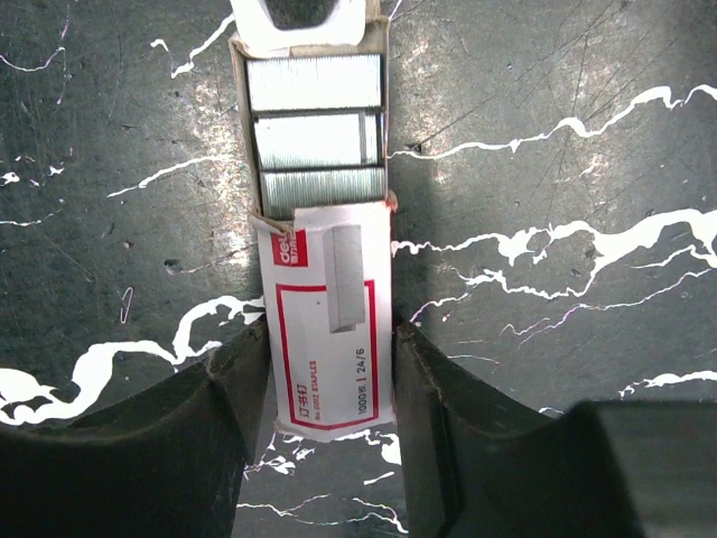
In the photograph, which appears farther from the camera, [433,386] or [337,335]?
[337,335]

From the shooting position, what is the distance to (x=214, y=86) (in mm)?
129

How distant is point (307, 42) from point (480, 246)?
2.90 inches

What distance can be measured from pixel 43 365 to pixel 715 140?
8.42 inches

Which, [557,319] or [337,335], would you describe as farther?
[557,319]

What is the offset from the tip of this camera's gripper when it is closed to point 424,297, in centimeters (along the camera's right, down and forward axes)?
(2.9, -1.0, 0.0)

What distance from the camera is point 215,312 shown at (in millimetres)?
150

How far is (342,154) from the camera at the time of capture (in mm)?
118

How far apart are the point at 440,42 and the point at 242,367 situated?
0.315 ft

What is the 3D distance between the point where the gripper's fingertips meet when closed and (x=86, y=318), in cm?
7.6

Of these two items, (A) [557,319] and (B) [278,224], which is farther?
(A) [557,319]

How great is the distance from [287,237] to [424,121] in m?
0.05

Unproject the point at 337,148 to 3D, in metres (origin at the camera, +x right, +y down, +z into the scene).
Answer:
(-0.005, -0.029, 0.117)

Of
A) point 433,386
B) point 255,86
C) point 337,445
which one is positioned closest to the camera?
point 433,386

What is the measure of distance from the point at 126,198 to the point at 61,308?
1.68 inches

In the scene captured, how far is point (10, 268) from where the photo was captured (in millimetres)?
145

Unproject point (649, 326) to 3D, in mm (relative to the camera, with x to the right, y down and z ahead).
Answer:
(92, 18, 153)

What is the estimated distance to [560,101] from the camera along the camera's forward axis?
131 mm

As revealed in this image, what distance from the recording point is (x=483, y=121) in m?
0.13

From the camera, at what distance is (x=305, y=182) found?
11.9cm

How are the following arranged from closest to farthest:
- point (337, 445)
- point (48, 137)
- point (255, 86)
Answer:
point (255, 86), point (48, 137), point (337, 445)

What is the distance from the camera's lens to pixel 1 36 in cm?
12.5

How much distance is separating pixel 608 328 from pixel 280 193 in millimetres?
110

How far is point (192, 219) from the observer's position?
0.14 m

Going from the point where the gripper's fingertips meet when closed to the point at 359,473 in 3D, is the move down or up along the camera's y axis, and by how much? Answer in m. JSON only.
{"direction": "down", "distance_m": 0.053}

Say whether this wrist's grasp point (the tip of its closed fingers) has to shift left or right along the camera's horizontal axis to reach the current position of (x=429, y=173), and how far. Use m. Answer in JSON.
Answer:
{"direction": "right", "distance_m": 0.029}

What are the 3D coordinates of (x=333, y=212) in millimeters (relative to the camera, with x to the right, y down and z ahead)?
(-6, -14, 119)
